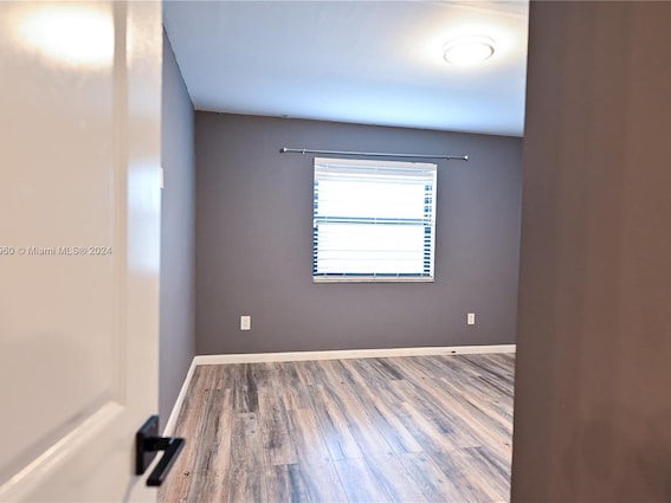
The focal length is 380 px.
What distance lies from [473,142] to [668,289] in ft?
12.2

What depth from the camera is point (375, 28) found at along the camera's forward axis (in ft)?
6.73

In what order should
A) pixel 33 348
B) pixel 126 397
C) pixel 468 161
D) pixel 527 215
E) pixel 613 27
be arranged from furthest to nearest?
pixel 468 161 > pixel 527 215 > pixel 613 27 > pixel 126 397 > pixel 33 348

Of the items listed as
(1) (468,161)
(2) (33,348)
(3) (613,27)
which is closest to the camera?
(2) (33,348)

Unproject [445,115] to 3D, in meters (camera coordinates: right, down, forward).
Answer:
(1.01, -1.25, 3.47)

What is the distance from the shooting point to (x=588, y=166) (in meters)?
0.80

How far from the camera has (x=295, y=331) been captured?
3740mm

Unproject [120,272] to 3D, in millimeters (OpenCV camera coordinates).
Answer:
(-334, 33, 592)

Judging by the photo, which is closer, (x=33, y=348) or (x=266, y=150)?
(x=33, y=348)

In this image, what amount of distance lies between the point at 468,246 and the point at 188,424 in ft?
10.2

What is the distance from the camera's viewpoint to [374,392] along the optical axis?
298 centimetres

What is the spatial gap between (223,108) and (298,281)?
173 cm

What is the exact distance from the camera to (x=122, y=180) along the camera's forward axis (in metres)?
0.59

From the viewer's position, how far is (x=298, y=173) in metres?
3.69

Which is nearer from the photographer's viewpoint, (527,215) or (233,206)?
(527,215)

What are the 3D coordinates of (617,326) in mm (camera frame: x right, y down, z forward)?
(553, 146, 742)

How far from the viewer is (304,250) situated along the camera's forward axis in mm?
3739

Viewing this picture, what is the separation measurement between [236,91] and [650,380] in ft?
9.99

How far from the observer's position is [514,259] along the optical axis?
420 cm

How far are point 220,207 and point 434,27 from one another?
2366 millimetres

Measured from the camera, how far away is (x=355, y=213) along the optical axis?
3.80 m

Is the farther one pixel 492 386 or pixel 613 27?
pixel 492 386

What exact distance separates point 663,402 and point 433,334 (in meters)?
3.47
